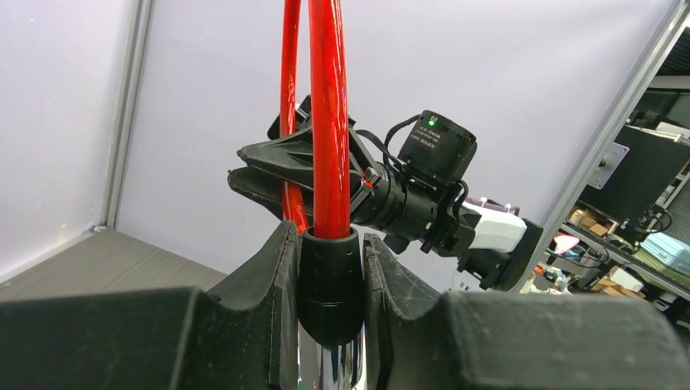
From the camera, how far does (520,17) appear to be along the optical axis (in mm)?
723

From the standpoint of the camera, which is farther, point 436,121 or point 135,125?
point 135,125

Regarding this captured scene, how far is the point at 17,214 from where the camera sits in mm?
668

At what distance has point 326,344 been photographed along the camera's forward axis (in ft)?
0.402

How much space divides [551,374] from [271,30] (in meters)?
0.851

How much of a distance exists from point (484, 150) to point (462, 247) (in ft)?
1.618

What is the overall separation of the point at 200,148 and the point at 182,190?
12.5cm

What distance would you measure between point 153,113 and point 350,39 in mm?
501

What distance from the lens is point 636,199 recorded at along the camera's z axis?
2.785 feet

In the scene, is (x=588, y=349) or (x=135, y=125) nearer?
(x=588, y=349)

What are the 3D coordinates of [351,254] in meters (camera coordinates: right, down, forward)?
(0.002, 0.020, 0.122)

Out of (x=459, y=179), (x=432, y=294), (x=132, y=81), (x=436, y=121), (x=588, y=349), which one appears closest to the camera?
(x=588, y=349)

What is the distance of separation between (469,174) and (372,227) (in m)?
0.570

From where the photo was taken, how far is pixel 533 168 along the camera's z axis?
807 millimetres

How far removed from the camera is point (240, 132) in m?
0.847

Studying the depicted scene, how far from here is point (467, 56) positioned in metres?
0.752

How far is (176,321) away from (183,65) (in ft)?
2.990

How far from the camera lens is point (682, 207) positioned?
13.006ft

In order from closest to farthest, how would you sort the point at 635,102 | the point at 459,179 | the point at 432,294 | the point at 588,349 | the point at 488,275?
1. the point at 588,349
2. the point at 432,294
3. the point at 459,179
4. the point at 488,275
5. the point at 635,102

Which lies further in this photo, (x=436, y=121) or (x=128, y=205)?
(x=128, y=205)

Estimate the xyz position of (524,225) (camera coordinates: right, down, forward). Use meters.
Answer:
(0.267, 0.046, 0.533)

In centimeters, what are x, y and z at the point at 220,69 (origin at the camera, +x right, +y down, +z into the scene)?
(-28.4, -28.5, 80.9)

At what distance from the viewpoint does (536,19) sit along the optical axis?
72.1cm
